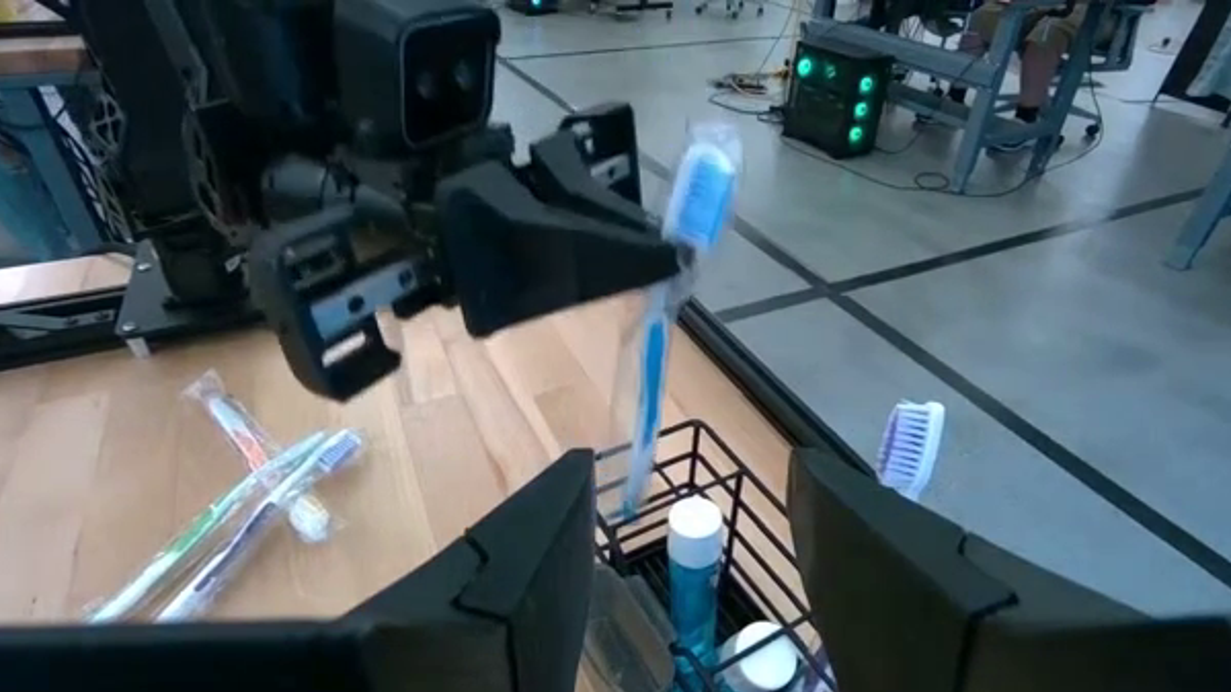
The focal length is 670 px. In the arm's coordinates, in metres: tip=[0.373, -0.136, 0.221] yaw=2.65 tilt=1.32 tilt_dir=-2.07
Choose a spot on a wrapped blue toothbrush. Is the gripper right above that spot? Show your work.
Wrapped blue toothbrush: pixel (657, 352)
Where the gripper would land: below the image
Gap right in the image ≈ -0.003 m
Gap up in the image ≈ 0.120 m
Image right, in the arm's axes = (cos(yaw), sin(yaw)) = (cos(2.65), sin(2.65)) = (-0.882, 0.472)
Image up, in the arm's axes = (-sin(yaw), cos(yaw)) = (-0.472, -0.882)
Move = gap right × image right + gap up × image up = -0.003 × (-0.882, 0.472) + 0.120 × (-0.472, -0.882) = (-0.054, -0.107) m
Goal = tip + move = (0.373, -0.136) + (-0.054, -0.107) = (0.319, -0.243) m
Length of the move = √((-0.054)² + (-0.107)²) = 0.120 m
Lined up (within 0.02 m)? 0.120 ≥ 0.02, so no
